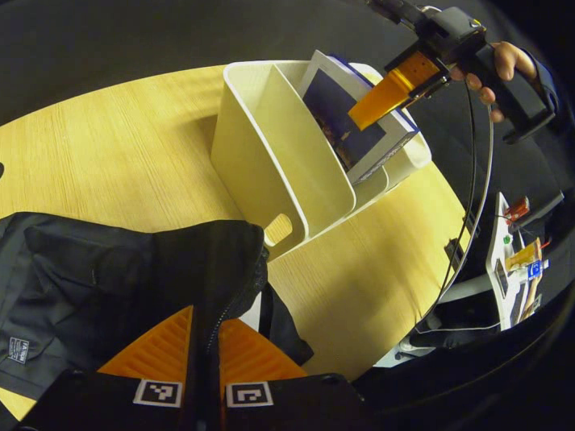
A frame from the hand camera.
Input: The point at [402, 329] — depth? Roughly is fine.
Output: The camera is 46 centimeters from the point at [402, 329].
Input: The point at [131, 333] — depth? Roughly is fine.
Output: The camera is 24 centimeters from the point at [131, 333].
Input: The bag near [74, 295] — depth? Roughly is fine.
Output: The camera is 23 centimeters from the bag near [74, 295].
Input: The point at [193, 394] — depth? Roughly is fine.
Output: The camera is 6 centimeters from the point at [193, 394].
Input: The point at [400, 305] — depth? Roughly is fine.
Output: The camera is 47 centimeters from the point at [400, 305].
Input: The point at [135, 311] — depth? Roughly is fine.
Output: The camera is 26 centimeters from the point at [135, 311].
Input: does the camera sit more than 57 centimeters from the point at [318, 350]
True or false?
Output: False
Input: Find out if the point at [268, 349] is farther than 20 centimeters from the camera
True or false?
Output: False
